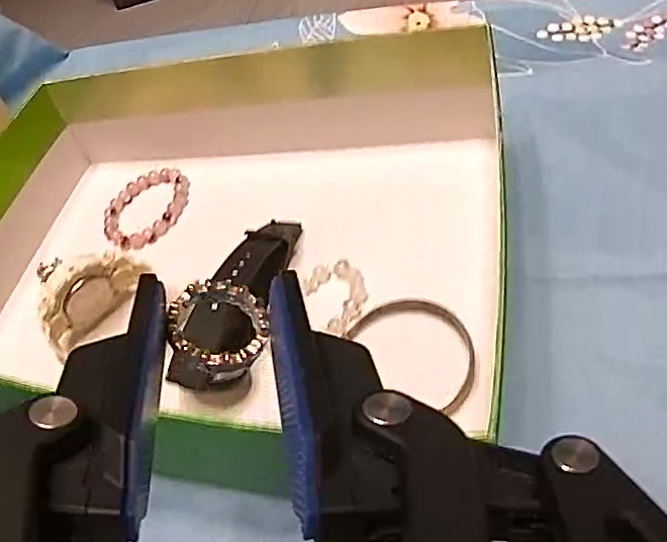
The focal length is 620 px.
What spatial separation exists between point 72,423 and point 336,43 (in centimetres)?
26.0

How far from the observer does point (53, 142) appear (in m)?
0.360

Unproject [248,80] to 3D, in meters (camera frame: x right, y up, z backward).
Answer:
(-0.045, 0.102, -0.322)

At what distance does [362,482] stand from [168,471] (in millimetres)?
180

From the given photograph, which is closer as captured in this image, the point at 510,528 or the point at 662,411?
the point at 510,528

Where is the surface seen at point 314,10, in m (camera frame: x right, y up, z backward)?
(-0.034, 0.614, -1.390)

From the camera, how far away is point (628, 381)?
0.754 feet

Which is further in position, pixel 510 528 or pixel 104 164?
pixel 104 164

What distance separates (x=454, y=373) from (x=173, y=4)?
64.56 inches

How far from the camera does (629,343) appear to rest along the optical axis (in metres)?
0.240

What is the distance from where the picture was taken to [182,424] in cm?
18.4

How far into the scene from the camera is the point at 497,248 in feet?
0.936

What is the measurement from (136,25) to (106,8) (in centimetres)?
24.9

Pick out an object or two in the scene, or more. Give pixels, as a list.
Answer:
- silver bangle (420, 351)
- black band (259, 260)

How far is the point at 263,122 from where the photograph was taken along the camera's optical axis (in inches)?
13.54

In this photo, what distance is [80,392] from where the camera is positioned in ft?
0.290

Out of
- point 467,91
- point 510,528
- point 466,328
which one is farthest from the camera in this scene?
point 467,91

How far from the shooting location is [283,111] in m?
0.335
